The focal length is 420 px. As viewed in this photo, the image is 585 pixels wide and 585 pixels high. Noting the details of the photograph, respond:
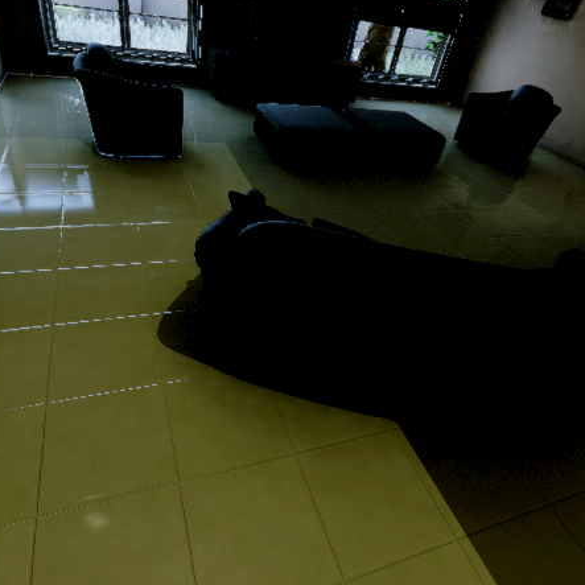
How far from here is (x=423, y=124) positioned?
504 centimetres

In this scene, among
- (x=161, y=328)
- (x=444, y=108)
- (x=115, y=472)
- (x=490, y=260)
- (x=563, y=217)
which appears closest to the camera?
(x=115, y=472)

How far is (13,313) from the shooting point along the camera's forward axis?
7.24 ft

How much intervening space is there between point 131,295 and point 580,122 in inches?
257

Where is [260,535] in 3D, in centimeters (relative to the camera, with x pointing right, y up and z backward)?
(-12, -90, -160)

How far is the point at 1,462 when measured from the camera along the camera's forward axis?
1.62m

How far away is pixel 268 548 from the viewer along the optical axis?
1.57 meters

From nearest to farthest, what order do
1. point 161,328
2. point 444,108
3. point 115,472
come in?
1. point 115,472
2. point 161,328
3. point 444,108

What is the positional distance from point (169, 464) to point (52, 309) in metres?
1.15

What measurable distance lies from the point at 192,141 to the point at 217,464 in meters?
3.65

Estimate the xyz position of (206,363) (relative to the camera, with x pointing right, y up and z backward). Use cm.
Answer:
(-45, -36, -218)

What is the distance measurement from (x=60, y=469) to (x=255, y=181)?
9.68 ft

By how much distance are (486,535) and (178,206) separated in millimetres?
2872

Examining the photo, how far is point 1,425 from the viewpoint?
1734 millimetres

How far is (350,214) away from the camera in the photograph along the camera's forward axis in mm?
3753

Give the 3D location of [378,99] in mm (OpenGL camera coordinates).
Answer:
(1491, 3394, -7358)

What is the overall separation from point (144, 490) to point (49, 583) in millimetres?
386

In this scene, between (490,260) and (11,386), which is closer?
(11,386)

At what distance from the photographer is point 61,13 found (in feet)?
32.4

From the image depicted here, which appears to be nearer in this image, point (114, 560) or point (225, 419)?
point (114, 560)

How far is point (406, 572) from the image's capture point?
1595mm

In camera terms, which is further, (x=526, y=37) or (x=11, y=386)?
(x=526, y=37)

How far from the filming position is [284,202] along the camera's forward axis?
12.2ft
